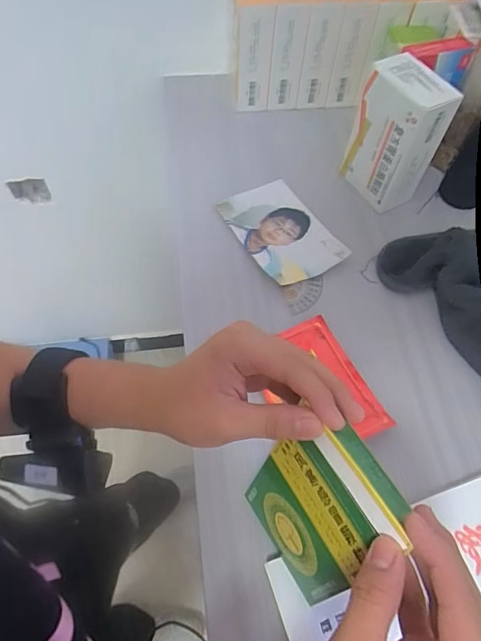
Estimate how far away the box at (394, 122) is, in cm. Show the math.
Opposite edges: (426, 66), (360, 195)
Actual size ≈ 16.9 cm
Size in the image = √((426 − 360)² + (195 − 66)²) = 145 px
Focal length ≈ 440 px
Distance from the camera = focal length × actual size / size in the image = 440 × 16.9 / 145 = 51.3 cm
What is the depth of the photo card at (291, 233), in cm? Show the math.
Opposite edges: (240, 193), (320, 275)
Actual size ≈ 13.8 cm
Size in the image = √((320 − 240)² + (275 − 193)²) = 115 px
Distance from the camera = focal length × actual size / size in the image = 440 × 13.8 / 115 = 52.8 cm
